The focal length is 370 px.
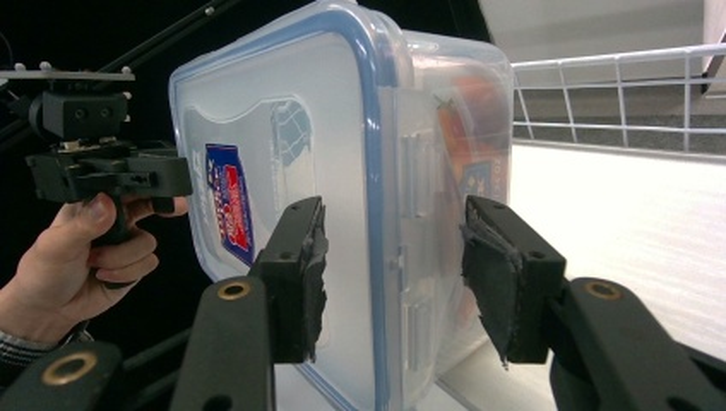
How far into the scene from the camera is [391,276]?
9.0cm

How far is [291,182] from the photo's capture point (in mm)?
139

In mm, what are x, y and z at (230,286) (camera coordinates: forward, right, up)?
(68, -24, -15)

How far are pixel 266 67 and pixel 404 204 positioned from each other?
0.082m

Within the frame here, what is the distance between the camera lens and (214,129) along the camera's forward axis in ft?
0.668

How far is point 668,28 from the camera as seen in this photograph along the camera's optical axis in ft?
4.227

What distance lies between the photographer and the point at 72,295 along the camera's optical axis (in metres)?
0.277

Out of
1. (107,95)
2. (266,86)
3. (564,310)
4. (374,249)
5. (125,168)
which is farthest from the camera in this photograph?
(107,95)

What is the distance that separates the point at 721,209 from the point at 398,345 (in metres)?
0.160

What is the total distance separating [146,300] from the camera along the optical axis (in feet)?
3.561

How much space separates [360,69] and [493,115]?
2.13 inches

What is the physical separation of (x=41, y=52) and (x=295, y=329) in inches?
45.60

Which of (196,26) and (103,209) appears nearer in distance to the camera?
(103,209)

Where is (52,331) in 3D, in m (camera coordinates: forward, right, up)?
(0.289, -0.243, -0.099)

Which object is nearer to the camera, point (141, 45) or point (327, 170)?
point (327, 170)

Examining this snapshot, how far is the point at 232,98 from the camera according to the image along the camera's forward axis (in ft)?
0.584

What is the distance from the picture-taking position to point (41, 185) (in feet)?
0.806

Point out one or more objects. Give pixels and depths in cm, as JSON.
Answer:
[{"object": "container", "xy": [343, 172], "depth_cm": 9.7}]
